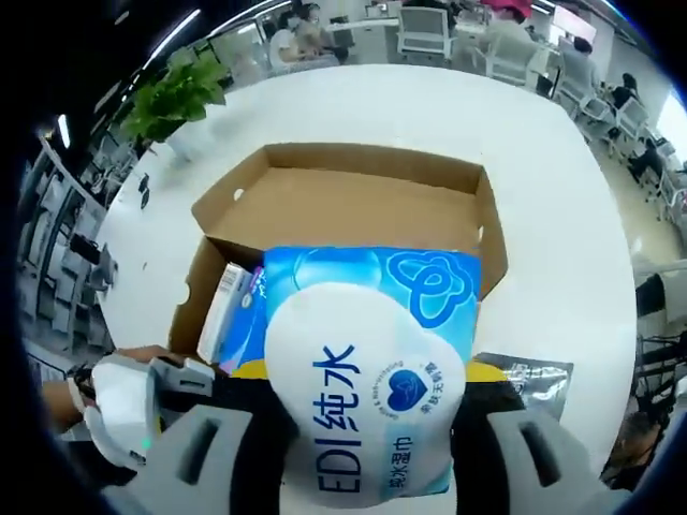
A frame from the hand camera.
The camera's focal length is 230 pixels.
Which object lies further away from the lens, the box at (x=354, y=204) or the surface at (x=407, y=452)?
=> The box at (x=354, y=204).
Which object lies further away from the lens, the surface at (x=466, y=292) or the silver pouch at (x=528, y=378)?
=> The silver pouch at (x=528, y=378).
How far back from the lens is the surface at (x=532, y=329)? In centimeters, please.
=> ~21.0 centimeters.
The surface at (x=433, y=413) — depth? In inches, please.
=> ~2.7 inches.
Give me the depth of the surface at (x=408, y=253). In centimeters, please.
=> ~8.9 centimeters.
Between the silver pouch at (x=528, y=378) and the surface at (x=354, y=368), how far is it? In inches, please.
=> ~10.1 inches.
